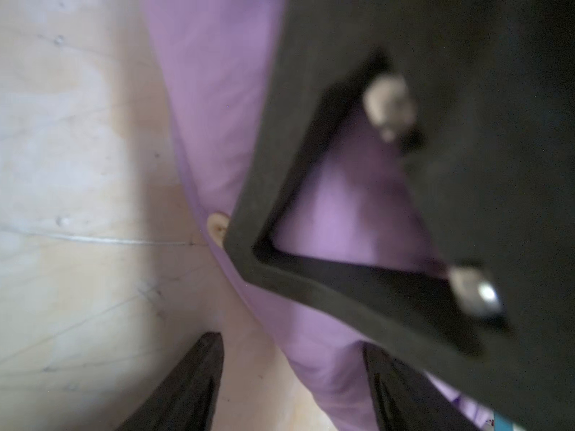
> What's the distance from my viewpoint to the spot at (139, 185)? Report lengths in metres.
0.076 metres
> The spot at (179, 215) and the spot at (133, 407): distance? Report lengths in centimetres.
6.0 centimetres
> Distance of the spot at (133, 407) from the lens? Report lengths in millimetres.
80 millimetres
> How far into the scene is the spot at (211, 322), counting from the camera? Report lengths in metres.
0.100 metres
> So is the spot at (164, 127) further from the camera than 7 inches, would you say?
no
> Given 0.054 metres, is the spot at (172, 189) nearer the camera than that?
no
